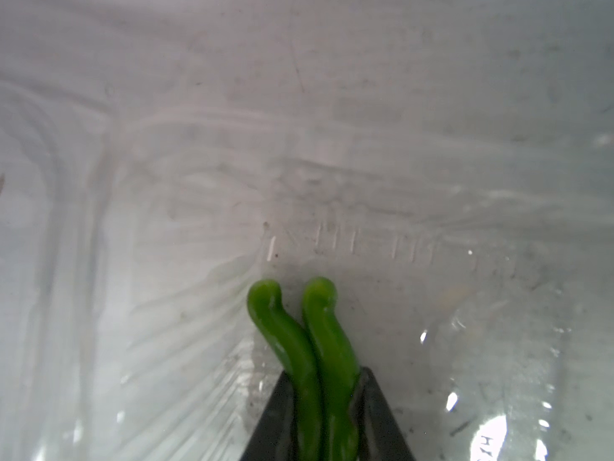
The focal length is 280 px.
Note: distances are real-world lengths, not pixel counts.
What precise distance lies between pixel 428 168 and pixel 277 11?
0.069m

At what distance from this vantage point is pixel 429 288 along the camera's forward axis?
0.296ft

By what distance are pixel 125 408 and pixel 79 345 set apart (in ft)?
0.091

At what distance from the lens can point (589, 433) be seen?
8.5 cm

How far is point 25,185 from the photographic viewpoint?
0.365 ft

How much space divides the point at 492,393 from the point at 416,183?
68mm

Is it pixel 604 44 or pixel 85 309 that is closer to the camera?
pixel 604 44

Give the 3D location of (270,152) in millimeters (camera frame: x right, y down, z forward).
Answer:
(-12, -25, 96)

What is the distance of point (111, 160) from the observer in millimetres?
105

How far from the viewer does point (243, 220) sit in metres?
0.099

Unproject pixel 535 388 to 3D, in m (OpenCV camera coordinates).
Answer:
(0.073, 0.047, 0.087)

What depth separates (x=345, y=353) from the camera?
8.6 centimetres

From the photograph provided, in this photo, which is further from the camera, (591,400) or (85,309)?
(85,309)

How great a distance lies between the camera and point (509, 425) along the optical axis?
8.9 centimetres

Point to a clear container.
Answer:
(492, 321)

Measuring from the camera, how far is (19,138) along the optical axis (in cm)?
11.0

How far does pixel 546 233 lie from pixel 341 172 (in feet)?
0.218
